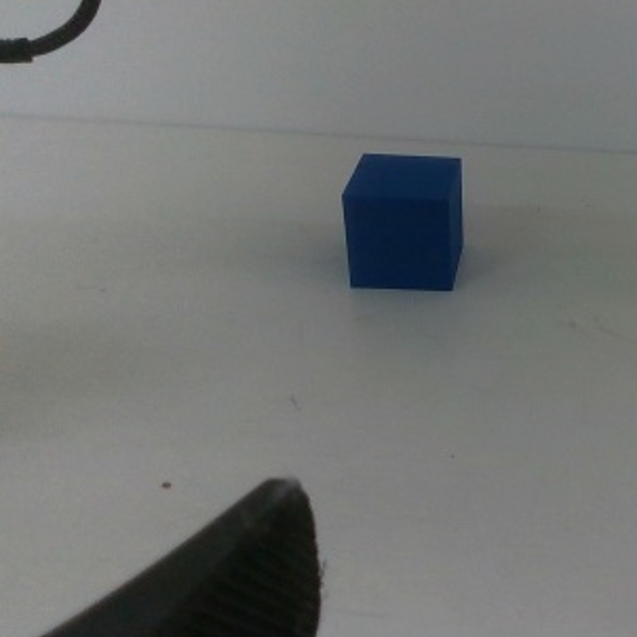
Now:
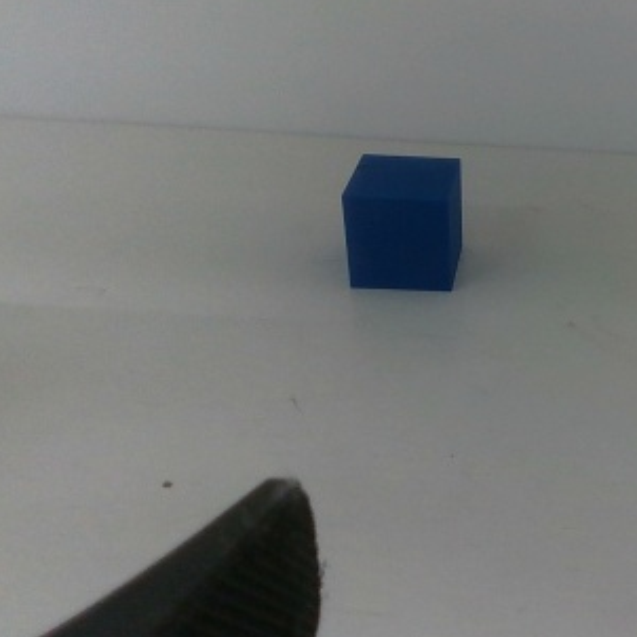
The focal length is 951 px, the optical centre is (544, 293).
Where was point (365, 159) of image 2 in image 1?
[366, 158]
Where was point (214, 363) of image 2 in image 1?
[213, 363]
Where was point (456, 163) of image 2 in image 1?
[457, 162]
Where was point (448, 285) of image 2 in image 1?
[449, 285]
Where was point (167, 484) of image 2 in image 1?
[166, 484]
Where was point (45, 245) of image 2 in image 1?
[45, 245]
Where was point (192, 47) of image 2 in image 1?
[193, 46]
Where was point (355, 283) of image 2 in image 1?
[355, 283]
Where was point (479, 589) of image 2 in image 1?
[479, 590]
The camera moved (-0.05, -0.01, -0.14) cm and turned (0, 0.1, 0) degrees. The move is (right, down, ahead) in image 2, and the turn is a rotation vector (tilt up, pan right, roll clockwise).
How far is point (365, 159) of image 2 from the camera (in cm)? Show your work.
Same point in image 1: (366, 158)
Lens distortion: small
Corrected for the turn = (366, 158) rotated by (0, -0.1, 0) degrees = (364, 158)
Disparity in x = 364 − 365 = -1 px, too small to triangulate
Depth ≈ 48.4 cm
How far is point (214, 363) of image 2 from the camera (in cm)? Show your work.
Same point in image 1: (213, 363)
Lens distortion: small
Corrected for the turn = (213, 363) rotated by (0, -0.1, 0) degrees = (211, 363)
Disparity in x = 211 − 214 = -3 px, too small to triangulate
Depth ≈ 41.3 cm
